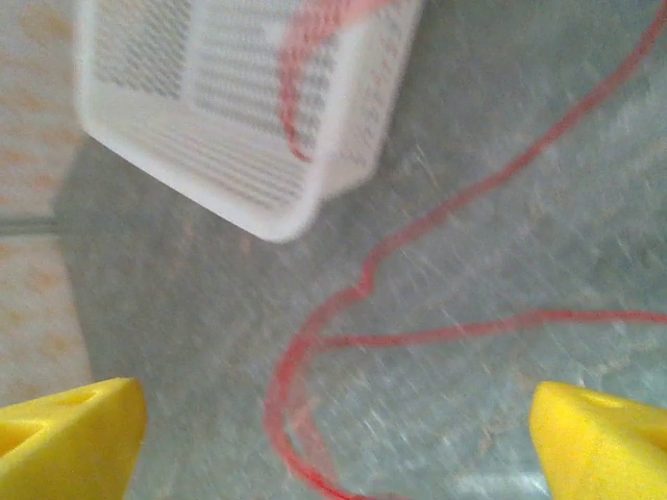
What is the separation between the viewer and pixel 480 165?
26.2 centimetres

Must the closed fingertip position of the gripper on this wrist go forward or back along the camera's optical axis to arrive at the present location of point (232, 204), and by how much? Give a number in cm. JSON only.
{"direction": "forward", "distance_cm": 16.8}

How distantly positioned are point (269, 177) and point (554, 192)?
195mm

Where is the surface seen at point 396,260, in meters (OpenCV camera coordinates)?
(0.044, 0.011, 0.308)

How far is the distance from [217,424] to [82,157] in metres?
0.514

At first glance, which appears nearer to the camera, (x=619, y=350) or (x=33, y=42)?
(x=619, y=350)

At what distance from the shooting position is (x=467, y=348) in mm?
278

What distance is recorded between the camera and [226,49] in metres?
0.410

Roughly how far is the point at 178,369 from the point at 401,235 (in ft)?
1.273

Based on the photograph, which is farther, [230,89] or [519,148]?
[230,89]

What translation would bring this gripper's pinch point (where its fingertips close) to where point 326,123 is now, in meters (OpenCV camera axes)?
(-0.006, -0.097, 0.111)

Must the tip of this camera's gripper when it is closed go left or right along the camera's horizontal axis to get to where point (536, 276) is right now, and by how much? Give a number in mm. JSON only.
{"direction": "right", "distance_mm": 120}

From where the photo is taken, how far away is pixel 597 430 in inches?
2.80

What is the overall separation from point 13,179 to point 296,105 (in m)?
0.655

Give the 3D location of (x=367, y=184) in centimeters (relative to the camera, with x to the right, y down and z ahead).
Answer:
(2.3, -4.9, 32.1)

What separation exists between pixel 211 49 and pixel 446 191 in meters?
0.308

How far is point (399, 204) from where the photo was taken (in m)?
0.303

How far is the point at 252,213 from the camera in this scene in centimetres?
25.1

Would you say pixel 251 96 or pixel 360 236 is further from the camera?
pixel 251 96

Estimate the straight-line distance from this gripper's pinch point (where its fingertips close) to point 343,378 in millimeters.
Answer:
271

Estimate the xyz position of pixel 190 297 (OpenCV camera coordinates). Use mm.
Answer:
(-183, 63, 503)

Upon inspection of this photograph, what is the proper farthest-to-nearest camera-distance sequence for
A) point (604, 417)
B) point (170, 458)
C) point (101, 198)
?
point (101, 198) > point (170, 458) > point (604, 417)

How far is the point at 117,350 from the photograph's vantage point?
664mm

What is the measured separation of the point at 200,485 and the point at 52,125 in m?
0.583

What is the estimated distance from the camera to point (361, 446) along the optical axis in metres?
0.346

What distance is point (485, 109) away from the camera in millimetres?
257

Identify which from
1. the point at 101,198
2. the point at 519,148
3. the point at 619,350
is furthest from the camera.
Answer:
the point at 101,198
